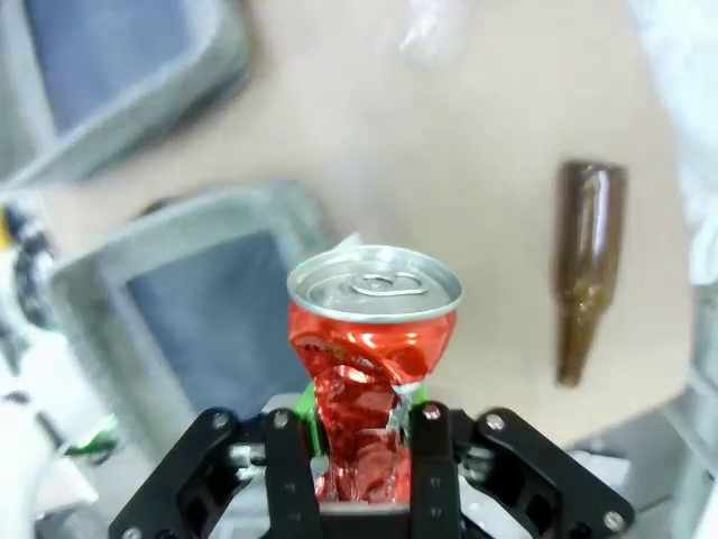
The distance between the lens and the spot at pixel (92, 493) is 618 mm.
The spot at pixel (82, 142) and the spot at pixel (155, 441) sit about 275 mm from each other.
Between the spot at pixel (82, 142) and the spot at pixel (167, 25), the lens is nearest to the spot at pixel (82, 142).
